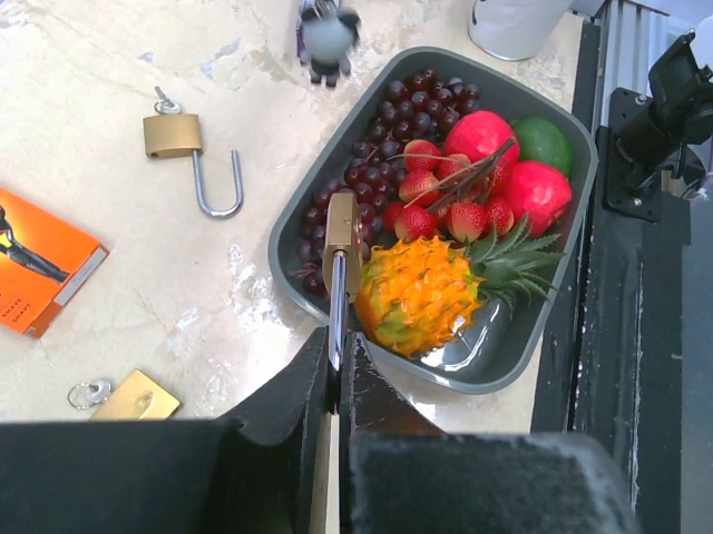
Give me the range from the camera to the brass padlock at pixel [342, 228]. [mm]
143 mm
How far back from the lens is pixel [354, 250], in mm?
143 mm
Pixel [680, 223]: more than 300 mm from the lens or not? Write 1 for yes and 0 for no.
1
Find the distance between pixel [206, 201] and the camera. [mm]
452 mm
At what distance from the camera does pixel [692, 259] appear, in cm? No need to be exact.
51 cm
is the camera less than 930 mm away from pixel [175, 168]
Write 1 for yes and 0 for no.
1
